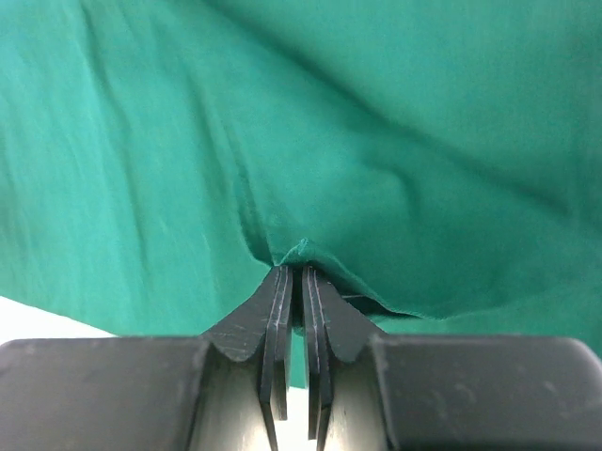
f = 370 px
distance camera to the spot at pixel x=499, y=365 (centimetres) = 3
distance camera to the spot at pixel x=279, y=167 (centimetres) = 20
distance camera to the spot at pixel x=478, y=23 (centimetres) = 15
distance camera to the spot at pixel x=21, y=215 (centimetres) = 38
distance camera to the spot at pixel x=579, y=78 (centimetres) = 14
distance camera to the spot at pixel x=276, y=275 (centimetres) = 13
